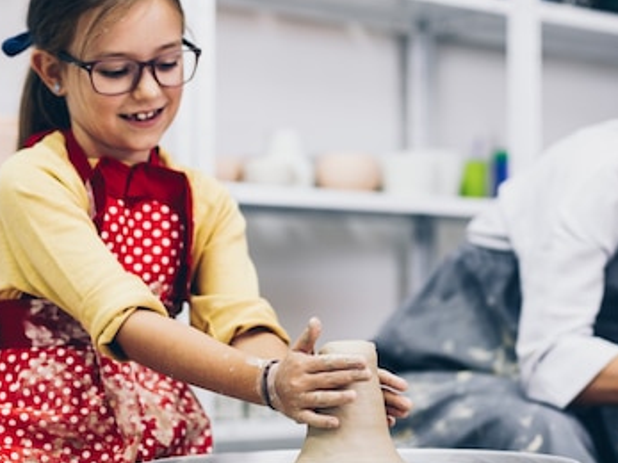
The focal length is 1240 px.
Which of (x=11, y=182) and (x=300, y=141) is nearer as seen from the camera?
(x=11, y=182)

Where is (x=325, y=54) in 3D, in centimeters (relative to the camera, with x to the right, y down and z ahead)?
(4, -41, 289)

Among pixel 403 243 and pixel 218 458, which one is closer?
pixel 218 458

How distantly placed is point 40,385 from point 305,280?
57.5 inches

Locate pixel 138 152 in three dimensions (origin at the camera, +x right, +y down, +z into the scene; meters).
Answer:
(-0.20, -0.09, 1.50)

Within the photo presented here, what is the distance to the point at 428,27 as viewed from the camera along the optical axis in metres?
2.99

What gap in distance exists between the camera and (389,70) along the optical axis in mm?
2999

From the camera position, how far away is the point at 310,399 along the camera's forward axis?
1.07 metres

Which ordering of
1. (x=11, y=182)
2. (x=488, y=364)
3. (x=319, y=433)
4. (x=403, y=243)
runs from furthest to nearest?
(x=403, y=243)
(x=488, y=364)
(x=11, y=182)
(x=319, y=433)

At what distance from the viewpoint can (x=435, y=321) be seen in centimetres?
198

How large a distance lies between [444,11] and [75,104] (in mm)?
1546

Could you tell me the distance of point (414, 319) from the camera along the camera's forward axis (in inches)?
78.6

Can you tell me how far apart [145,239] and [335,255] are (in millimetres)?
1431

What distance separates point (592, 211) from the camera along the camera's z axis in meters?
1.82

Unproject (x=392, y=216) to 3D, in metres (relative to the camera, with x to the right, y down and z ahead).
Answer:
(0.20, -0.04, 2.93)

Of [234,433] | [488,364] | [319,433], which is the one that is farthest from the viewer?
[234,433]

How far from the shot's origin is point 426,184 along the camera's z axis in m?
2.63

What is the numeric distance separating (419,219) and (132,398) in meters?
1.61

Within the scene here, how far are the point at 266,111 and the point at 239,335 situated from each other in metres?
1.37

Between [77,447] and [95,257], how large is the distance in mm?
233

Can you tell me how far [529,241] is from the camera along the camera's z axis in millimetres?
1911

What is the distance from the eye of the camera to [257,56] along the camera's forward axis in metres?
2.78

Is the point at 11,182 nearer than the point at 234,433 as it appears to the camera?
Yes
